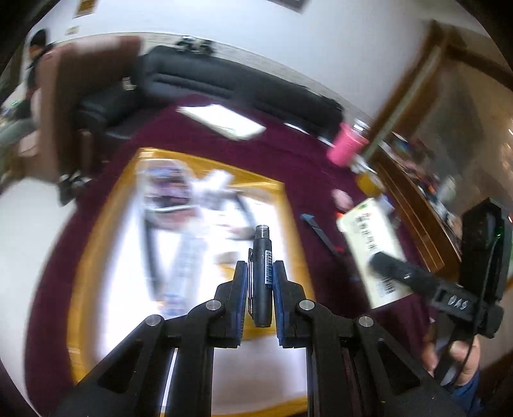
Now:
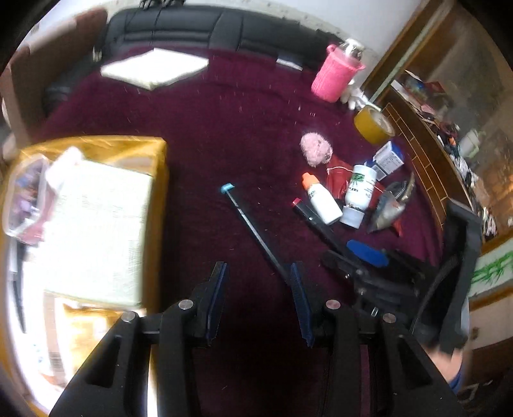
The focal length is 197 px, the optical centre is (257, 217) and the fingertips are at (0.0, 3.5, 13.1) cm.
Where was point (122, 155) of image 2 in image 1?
[250, 184]
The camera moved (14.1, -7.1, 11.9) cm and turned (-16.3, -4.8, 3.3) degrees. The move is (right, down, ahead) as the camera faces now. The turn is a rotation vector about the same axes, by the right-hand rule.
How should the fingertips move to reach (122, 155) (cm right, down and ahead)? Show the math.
In image 1: (250, 184)
Lens distortion: too large to triangulate
Depth ≈ 15.5 cm
Right of the camera ≈ -13.4 cm
Down from the camera ≈ -6.2 cm
Offset = (right, down, depth) - fingertips = (-13.4, -6.2, 15.5) - (0.0, 3.5, 13.1) = (-13.4, -9.7, 2.4) cm
Between the fingers? no
